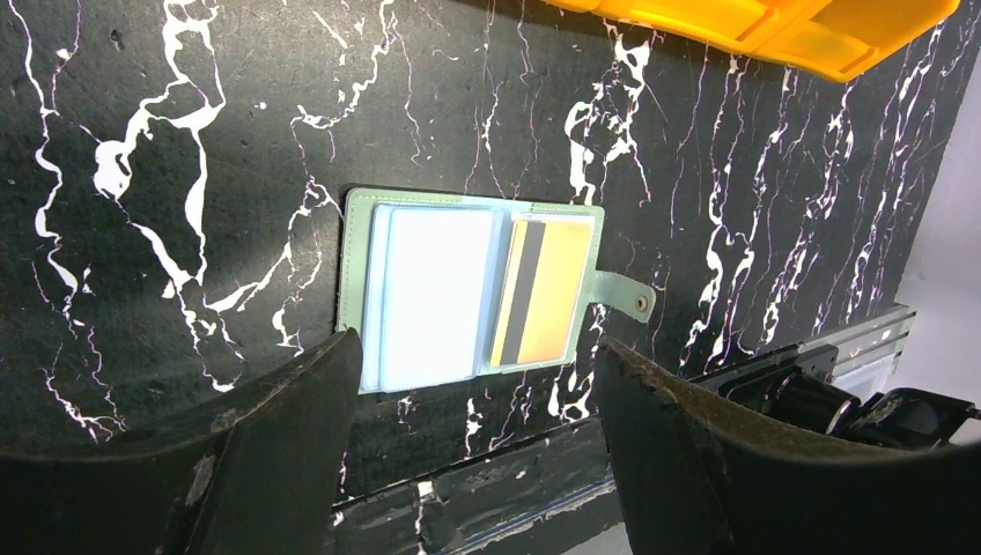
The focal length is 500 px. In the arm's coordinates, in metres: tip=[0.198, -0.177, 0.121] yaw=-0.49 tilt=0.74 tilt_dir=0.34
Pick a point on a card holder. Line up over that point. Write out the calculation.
Card holder: at (471, 280)
Where the gripper would land: (359, 255)
Offset right in the picture ≈ 0.058 m
Offset up in the picture ≈ -0.021 m
Picture right, in the arm's axes = (cos(yaw), sin(yaw)) = (cos(-0.49), sin(-0.49)) = (0.882, -0.471)
Picture up, in the arm's axes = (-sin(yaw), cos(yaw)) = (0.471, 0.882)
Move = offset right × picture right + offset up × picture up = 0.058 × (0.882, -0.471) + (-0.021) × (0.471, 0.882) = (0.041, -0.046) m
Target = tip + move = (0.198, -0.177) + (0.041, -0.046) = (0.239, -0.223) m
Distance to move = √(0.041² + (-0.046)²) = 0.062 m
Lined up already (within 0.02 m)? 0.062 ≥ 0.02, so no
